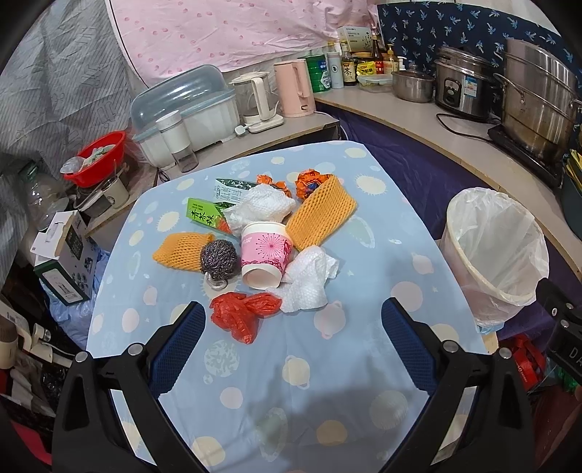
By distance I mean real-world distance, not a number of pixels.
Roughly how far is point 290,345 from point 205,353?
4.60 inches

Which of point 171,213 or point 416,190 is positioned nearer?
point 171,213

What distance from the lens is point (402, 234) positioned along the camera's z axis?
13.19 inches

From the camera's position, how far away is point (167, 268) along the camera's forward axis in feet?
1.18

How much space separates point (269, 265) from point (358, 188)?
0.807ft

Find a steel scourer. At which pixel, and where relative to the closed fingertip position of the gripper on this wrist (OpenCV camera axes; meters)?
(219, 259), offset (-0.100, -0.002, 0.168)

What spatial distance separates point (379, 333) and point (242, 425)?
20.2cm

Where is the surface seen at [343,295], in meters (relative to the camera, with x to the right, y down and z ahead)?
(0.068, 0.079, 0.284)

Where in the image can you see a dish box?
(182, 106)

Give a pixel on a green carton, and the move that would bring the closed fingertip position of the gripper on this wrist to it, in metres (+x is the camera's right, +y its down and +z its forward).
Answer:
[204,215], offset (-0.164, -0.074, 0.267)

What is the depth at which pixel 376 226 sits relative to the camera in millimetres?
353

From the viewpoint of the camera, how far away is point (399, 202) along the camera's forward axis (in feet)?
1.26

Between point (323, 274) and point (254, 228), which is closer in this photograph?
point (323, 274)

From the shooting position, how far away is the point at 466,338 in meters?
0.21

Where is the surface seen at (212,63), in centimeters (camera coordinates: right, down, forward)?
(-32.6, -71.5, 67.9)

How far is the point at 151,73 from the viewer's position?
56.9cm

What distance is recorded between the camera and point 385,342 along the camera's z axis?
0.767 feet

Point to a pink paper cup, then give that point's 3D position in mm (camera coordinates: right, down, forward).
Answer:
(264, 254), at (-36, 24, 295)

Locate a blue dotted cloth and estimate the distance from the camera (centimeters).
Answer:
(346, 364), 22.5 centimeters

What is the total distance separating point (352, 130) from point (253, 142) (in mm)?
408

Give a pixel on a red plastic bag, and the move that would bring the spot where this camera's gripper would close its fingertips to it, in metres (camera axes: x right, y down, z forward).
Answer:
(242, 311), offset (-0.060, 0.057, 0.126)

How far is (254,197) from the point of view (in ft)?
1.06

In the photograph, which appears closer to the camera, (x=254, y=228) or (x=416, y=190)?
(x=254, y=228)
